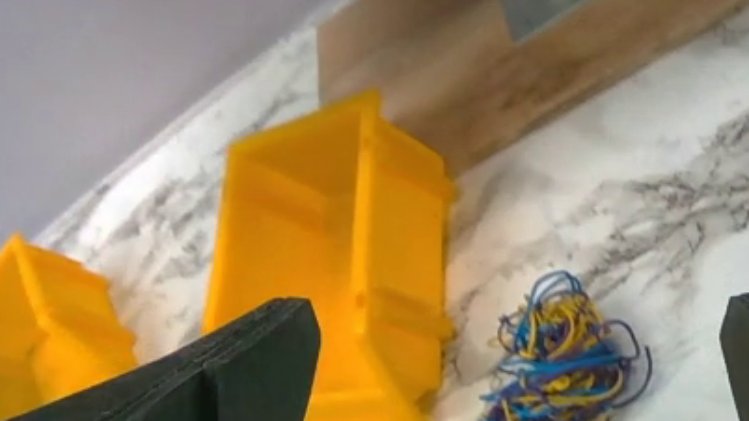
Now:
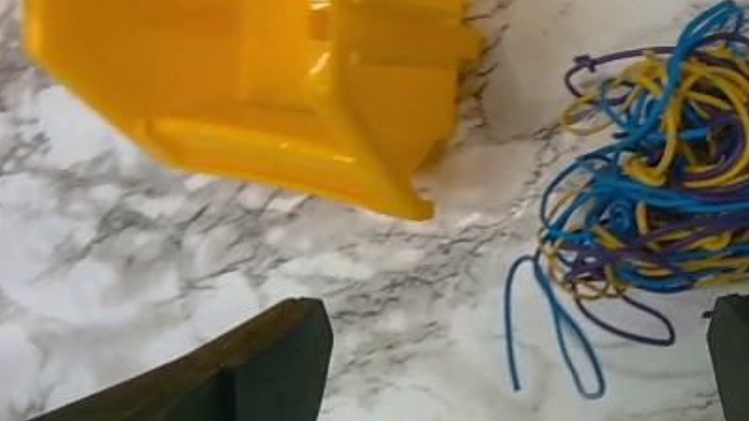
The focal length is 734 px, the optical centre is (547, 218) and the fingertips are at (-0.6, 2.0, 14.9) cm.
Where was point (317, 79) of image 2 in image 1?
[359, 326]
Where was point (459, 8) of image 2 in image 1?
[439, 309]
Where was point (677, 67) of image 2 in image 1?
[536, 301]
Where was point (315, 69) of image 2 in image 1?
[357, 329]
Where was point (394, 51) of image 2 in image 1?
[401, 316]
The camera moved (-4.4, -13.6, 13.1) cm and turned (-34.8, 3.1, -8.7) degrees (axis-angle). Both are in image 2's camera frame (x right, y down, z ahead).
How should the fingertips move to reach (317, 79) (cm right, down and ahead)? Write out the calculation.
Match in image 1: (359, 326)
Lens distortion: small
Corrected for the turn = (359, 326) rotated by (34.8, -3.1, 8.7) degrees = (311, -187)
Disparity in y = -187 - 79 = -266 px
Pixels from centre = -187 - 218 = -405 px
Depth = (focal length · move down - pixels from centre · move ahead) / disparity = (734 · (-13.6) - (-405) · 13.1) / (-266) = (-9982.4 - (-5305.5)) / (-266) = -4676.9 / (-266) = 17.6 cm
Right of the camera = (x - centre x) · depth / focal length = (317 - 547) · 17.6 / 734 = -5.5 cm
Down from the camera = (y - centre y) · depth / focal length = (79 - 218) · 17.6 / 734 = -3.3 cm
From the fingertips = (right, down, depth) - fingertips = (-5.5, -3.3, 17.6) - (-0.6, 2.0, 14.9) = (-4.9, -5.3, 2.7) cm
If I closed now, would that point be between the fingertips? no
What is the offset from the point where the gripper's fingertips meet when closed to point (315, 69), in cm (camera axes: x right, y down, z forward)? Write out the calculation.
Match in image 1: (357, 329)
Lens distortion: small
Corrected for the turn = (357, 329) rotated by (34.8, -3.1, 8.7) degrees = (309, -184)
Disparity in y = -184 - 69 = -253 px
Pixels from centre = -184 - 218 = -402 px
Depth = (focal length · move down - pixels from centre · move ahead) / disparity = (734 · (-13.6) - (-402) · 13.1) / (-253) = (-9982.4 - (-5266.2)) / (-253) = -4716.2 / (-253) = 18.6 cm
Right of the camera = (x - centre x) · depth / focal length = (315 - 547) · 18.6 / 734 = -5.9 cm
Down from the camera = (y - centre y) · depth / focal length = (69 - 218) · 18.6 / 734 = -3.8 cm
From the fingertips = (right, down, depth) - fingertips = (-5.9, -3.8, 18.6) - (-0.6, 2.0, 14.9) = (-5.3, -5.8, 3.7) cm
If I closed now, would that point be between the fingertips? no
